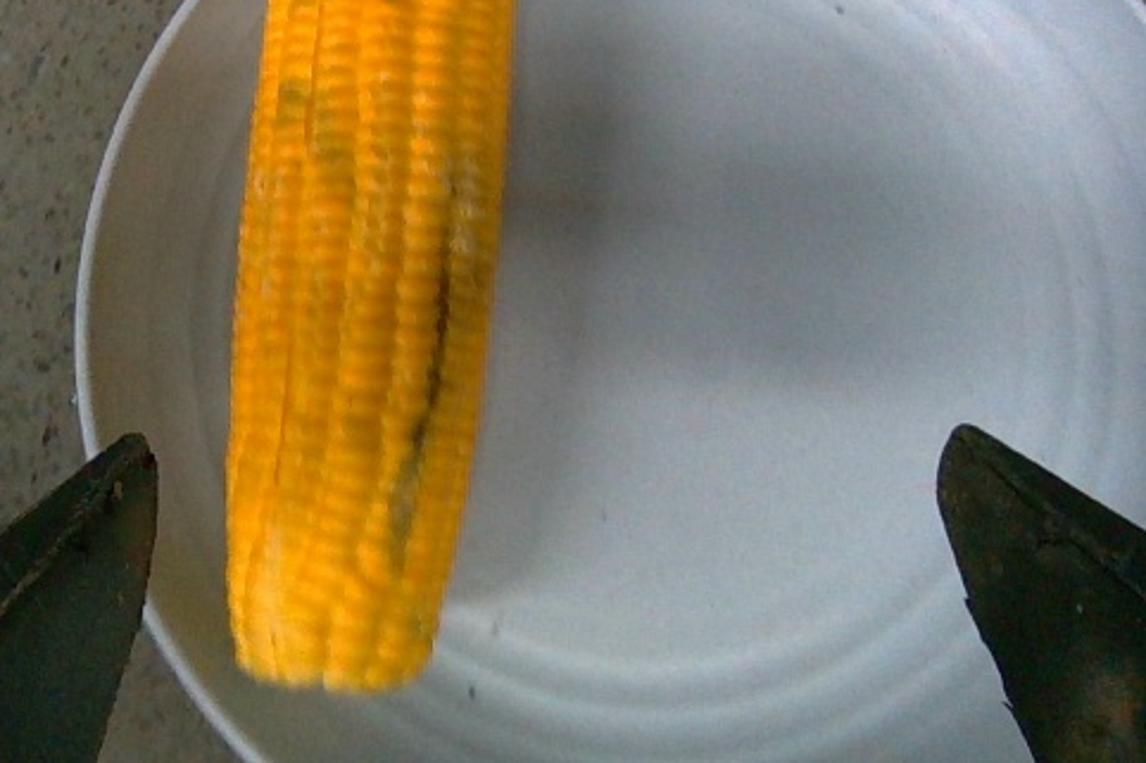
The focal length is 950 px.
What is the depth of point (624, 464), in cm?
19.1
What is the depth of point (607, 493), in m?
0.19
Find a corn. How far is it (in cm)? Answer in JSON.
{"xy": [379, 136], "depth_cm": 16.2}
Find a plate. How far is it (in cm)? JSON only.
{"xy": [871, 167], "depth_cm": 20.1}
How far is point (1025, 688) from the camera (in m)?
0.09
